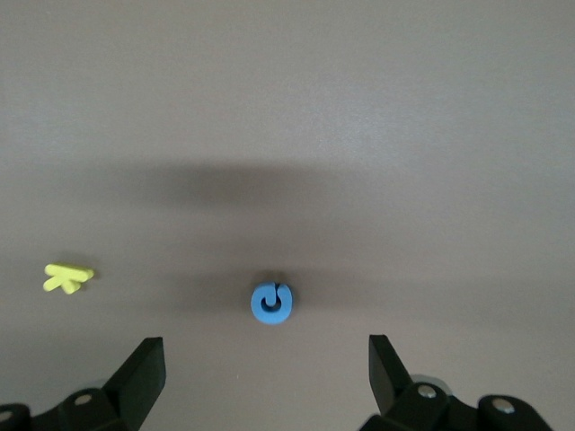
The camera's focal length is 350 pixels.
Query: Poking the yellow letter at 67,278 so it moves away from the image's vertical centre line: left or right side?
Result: right
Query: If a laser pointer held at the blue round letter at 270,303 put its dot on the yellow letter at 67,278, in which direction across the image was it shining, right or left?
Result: left
